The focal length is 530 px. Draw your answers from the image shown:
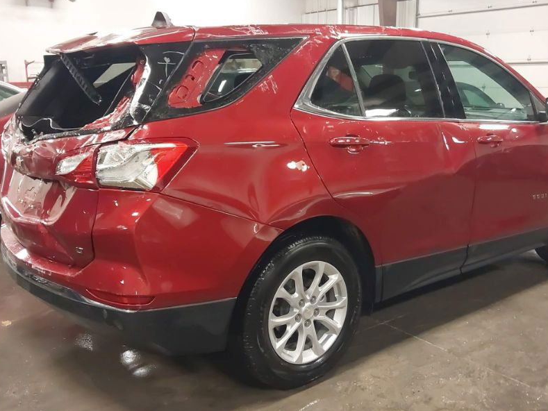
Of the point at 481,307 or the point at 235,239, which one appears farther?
the point at 481,307

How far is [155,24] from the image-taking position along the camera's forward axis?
2501mm

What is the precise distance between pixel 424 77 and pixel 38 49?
1000cm

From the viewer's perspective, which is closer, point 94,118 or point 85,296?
point 85,296

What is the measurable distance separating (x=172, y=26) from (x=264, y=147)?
70 cm

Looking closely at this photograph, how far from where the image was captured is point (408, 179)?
2601 millimetres

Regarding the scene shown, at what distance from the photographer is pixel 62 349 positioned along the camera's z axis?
2.86 meters

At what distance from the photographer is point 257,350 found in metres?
2.21

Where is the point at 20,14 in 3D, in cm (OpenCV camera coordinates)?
(-486, -367, 1053)

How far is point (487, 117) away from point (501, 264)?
1535 mm

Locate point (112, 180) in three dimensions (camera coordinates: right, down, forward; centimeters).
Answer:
(-57, -9, 192)

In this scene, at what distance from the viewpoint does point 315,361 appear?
2432 mm

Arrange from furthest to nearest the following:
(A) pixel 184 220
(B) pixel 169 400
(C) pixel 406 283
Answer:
1. (C) pixel 406 283
2. (B) pixel 169 400
3. (A) pixel 184 220

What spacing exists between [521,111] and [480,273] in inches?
50.0

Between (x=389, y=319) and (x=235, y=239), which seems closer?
(x=235, y=239)

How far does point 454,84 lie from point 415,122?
0.46 meters

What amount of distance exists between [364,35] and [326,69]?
0.37 meters

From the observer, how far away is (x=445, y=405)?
230cm

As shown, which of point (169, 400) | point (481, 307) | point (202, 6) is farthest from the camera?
point (202, 6)

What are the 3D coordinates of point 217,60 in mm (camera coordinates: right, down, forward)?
(-226, -577, 2154)

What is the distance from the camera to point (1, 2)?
1030 centimetres

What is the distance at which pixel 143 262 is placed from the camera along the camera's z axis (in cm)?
192

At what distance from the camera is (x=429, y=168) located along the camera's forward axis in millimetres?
2688
